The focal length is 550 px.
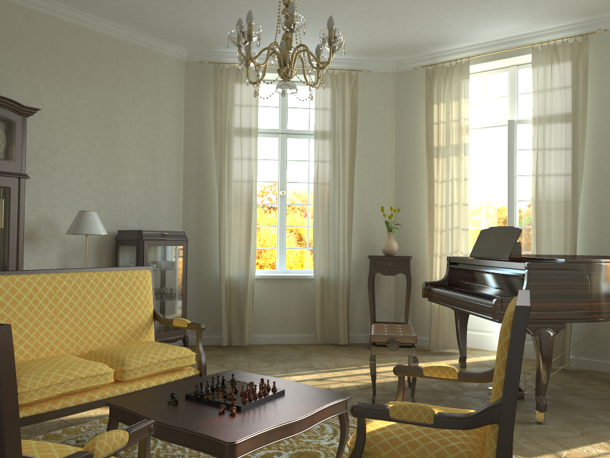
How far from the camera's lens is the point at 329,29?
9.46 feet

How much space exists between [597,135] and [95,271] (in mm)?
5012

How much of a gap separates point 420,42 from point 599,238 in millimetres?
2900

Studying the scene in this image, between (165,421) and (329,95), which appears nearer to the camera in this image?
(165,421)

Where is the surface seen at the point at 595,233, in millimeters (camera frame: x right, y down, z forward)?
(2999, 51, 5634)

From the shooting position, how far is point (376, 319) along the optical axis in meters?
7.00

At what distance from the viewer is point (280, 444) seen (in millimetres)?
3447

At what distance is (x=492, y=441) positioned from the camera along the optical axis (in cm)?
186

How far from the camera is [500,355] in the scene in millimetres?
1866

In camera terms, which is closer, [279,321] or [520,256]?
[520,256]

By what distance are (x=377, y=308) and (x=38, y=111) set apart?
4460 mm

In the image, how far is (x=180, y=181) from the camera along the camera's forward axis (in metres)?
6.69

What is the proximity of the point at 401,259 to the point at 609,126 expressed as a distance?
8.49 ft

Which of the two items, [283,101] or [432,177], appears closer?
[432,177]

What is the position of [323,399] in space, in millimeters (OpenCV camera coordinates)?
(92, 859, 2761)

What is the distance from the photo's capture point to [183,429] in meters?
2.31

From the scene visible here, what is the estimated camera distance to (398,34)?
19.9 feet

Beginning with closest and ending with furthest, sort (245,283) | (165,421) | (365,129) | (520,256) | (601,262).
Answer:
(165,421), (601,262), (520,256), (245,283), (365,129)

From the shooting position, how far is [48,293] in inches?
135

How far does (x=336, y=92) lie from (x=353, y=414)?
5372mm

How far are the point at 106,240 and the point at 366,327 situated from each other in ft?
10.9

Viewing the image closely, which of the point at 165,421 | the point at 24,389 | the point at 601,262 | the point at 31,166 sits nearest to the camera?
the point at 165,421

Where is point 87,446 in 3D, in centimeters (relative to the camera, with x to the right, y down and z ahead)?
(-61, 61, 153)
